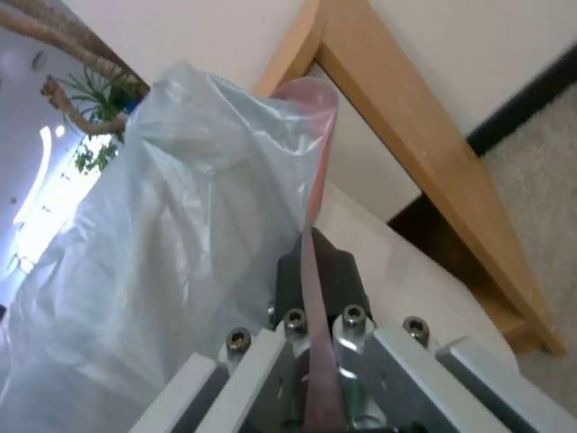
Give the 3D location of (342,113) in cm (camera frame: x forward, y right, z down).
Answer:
(28.1, 5.2, -7.6)

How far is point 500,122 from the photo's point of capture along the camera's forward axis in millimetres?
607

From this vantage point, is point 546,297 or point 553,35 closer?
point 546,297

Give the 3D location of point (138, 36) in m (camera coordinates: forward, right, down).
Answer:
(0.645, -0.334, -0.306)

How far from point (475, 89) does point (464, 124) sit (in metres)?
0.06

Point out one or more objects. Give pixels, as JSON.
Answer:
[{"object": "pinkish-red strip", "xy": [315, 313]}]

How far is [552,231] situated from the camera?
0.45 meters

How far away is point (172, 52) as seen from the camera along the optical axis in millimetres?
649

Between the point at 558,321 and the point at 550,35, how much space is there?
1.316ft

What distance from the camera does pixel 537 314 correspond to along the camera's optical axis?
363 millimetres

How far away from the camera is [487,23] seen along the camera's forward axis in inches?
21.09

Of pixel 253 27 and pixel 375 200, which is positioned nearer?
pixel 375 200

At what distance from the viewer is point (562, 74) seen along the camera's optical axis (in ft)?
1.82

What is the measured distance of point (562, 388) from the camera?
0.36m

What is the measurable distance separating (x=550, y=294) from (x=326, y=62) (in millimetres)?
418

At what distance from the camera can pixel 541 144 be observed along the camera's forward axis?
1.767ft

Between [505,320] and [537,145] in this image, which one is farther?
[537,145]

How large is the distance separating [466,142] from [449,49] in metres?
0.15
